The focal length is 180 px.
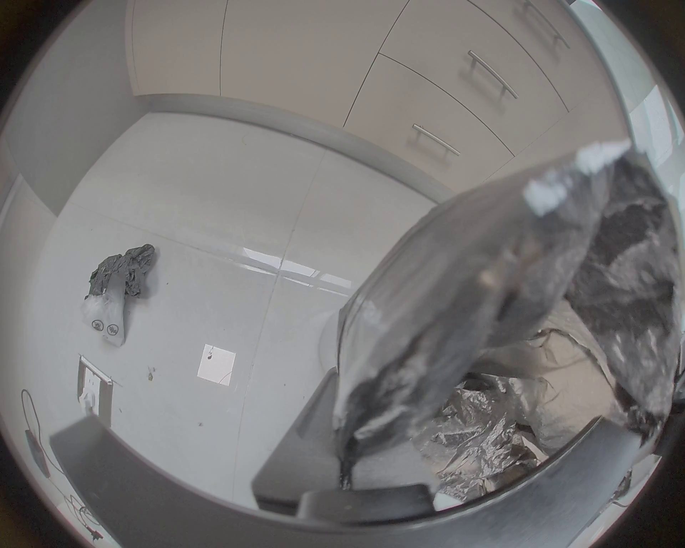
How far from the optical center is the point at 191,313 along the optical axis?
27.8cm

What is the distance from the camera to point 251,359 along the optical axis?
0.966ft

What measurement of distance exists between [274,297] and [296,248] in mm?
115

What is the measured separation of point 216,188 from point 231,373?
40.7 centimetres

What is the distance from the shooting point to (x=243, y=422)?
249 millimetres

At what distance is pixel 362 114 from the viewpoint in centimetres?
37.7

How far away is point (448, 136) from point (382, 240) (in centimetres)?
34.5

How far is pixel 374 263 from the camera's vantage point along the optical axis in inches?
17.82

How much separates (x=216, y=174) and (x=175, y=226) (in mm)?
168

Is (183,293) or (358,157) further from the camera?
(358,157)

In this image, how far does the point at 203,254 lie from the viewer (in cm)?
31.7

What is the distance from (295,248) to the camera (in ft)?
1.279

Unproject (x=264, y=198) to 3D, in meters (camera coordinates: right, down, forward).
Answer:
(-0.187, -0.180, 0.399)

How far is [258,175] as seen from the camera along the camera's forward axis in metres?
0.413

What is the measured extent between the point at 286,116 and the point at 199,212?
14.33 inches

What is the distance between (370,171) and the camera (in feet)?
1.863

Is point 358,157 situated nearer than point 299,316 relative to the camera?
No

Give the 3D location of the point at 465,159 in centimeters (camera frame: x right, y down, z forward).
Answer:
(35.6, -33.4, 41.7)

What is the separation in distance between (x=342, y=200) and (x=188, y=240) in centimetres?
38.5

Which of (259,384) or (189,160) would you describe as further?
(189,160)

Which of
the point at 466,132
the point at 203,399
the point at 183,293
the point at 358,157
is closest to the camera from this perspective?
the point at 203,399

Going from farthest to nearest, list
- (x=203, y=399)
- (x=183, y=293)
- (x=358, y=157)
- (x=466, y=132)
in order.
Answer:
(x=358, y=157) > (x=466, y=132) > (x=183, y=293) > (x=203, y=399)

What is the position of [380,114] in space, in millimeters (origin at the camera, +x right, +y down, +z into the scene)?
(94, -403, 369)
